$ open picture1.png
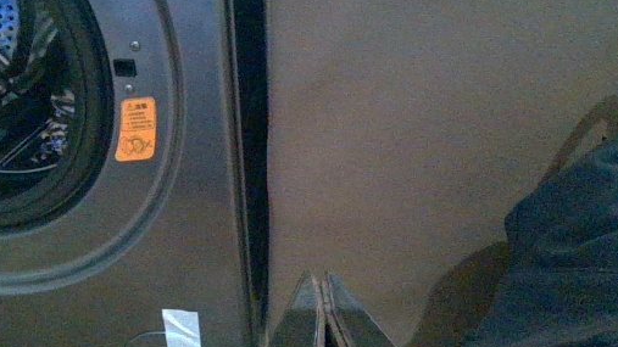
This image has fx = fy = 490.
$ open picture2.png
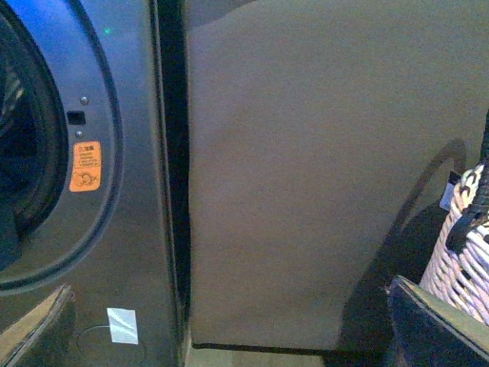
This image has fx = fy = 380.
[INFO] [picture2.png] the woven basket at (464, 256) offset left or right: 21.1 cm right
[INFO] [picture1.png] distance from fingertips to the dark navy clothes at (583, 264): 22.9 cm
